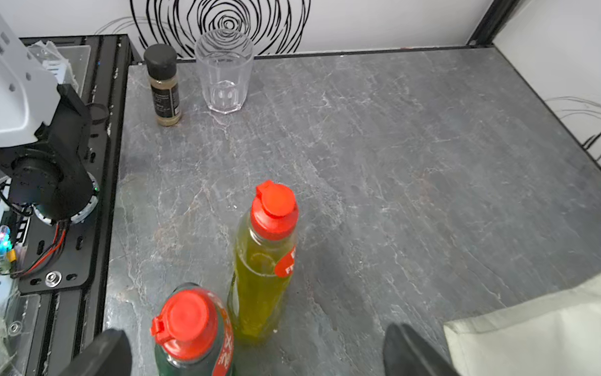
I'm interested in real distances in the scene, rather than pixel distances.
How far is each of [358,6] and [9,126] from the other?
58.3 cm

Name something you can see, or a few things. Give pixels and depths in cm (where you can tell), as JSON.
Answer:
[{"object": "spice jar", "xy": [163, 85], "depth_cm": 40.3}, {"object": "clear glass", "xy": [224, 77]}]

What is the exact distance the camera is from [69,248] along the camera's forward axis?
343 mm

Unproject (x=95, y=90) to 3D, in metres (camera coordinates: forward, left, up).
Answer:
(0.465, 0.318, 0.140)

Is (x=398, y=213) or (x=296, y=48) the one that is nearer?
(x=398, y=213)

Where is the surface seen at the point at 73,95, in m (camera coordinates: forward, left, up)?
(0.281, 0.214, 0.081)

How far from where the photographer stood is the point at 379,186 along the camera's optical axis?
477 millimetres

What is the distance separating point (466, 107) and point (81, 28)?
672 mm

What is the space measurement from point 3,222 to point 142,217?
150mm

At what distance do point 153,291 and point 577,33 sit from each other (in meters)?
0.763

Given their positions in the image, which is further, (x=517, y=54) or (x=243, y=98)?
(x=517, y=54)

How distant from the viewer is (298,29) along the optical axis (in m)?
0.624

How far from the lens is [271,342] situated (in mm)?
355

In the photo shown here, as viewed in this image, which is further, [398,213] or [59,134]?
[398,213]

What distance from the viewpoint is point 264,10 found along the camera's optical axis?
573 mm

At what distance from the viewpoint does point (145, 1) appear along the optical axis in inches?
19.73

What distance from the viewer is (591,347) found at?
0.271m

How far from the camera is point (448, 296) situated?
1.371ft
